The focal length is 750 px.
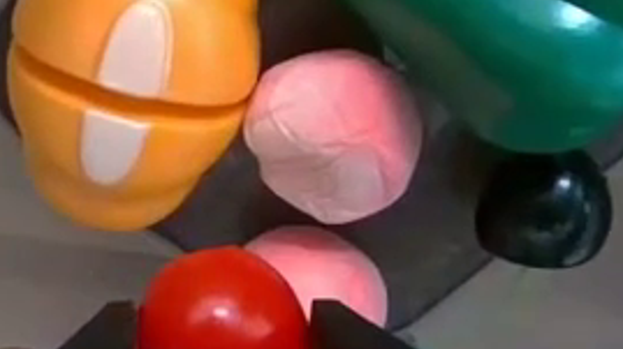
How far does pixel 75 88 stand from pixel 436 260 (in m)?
0.100

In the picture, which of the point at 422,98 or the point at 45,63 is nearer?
the point at 45,63

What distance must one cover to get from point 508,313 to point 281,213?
64 millimetres

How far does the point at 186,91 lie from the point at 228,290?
3.7 centimetres

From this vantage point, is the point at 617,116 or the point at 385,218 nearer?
the point at 617,116

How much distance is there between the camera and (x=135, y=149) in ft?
0.395

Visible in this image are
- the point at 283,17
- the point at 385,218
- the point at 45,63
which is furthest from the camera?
the point at 385,218

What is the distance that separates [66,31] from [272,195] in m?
0.067

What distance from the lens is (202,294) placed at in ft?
0.316

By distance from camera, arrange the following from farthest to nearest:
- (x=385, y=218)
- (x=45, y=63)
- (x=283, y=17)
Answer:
(x=385, y=218), (x=283, y=17), (x=45, y=63)

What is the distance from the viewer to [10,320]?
18.0cm

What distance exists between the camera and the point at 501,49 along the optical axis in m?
0.113

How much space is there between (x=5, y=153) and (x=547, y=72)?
0.360ft

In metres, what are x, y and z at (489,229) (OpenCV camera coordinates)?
(0.034, 0.011, 0.159)

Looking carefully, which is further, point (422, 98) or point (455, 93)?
point (422, 98)

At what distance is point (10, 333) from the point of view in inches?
7.16

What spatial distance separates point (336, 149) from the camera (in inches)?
5.26

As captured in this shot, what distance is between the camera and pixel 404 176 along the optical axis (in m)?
0.141

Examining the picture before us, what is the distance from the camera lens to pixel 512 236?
0.157 m

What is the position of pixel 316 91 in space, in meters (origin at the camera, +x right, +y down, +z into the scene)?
(0.000, -0.014, 0.132)

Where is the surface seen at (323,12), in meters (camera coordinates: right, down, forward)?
(0.001, -0.032, 0.155)

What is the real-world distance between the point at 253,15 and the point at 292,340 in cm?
5.8

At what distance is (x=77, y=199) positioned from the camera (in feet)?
0.419
